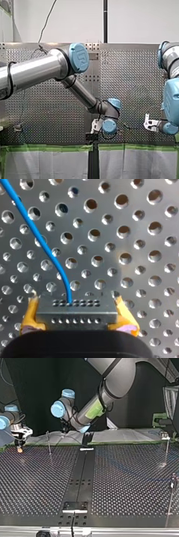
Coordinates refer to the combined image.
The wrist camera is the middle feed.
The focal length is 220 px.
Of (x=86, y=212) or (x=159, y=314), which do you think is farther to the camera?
(x=159, y=314)

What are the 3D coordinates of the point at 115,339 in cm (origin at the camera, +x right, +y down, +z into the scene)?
(0.9, 2.5, 8.0)

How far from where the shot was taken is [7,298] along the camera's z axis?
191 mm

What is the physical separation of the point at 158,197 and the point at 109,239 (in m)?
0.04

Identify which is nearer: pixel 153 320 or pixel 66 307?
pixel 66 307

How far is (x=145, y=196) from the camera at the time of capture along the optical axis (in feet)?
0.48

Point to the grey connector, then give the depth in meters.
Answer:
[75, 310], 0.114 meters

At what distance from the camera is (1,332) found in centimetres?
21.0

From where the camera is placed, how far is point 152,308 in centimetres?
18.2

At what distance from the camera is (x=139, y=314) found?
0.19 m

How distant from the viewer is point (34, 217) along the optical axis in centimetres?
15.9

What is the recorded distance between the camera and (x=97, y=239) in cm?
16.2

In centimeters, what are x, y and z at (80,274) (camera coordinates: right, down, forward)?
(-0.7, 0.4, 17.4)

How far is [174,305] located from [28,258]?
119mm

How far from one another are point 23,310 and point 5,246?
0.06 metres

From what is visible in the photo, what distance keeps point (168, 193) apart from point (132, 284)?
0.223ft

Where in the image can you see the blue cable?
(41, 241)

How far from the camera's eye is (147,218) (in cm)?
15.2

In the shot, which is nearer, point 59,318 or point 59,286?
point 59,318
